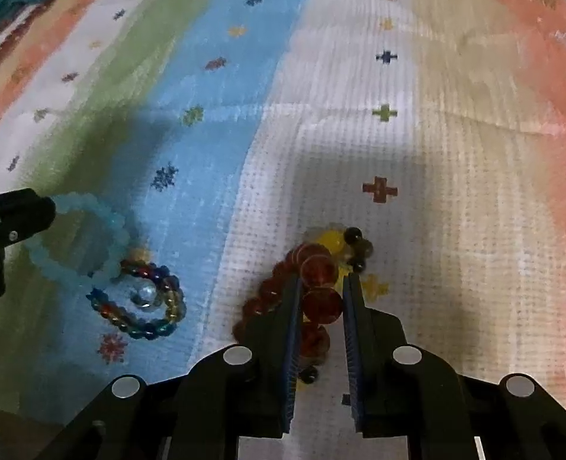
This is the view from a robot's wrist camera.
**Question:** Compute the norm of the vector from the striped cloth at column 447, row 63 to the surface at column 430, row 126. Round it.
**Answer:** ~7 centimeters

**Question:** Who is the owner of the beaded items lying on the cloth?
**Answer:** The photo cannot show that.

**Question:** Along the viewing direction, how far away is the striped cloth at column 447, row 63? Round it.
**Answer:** ~24 centimeters

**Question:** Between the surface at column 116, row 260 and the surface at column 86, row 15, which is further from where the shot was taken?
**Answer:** The surface at column 86, row 15

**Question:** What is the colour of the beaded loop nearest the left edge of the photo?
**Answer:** The beaded loop nearest the left edge is light blue.

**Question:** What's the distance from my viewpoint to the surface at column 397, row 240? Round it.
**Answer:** ~19 centimeters

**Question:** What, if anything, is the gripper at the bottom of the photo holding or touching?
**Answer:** The gripper's fingers appear to be closed around a string of dark red, yellow and black beads.

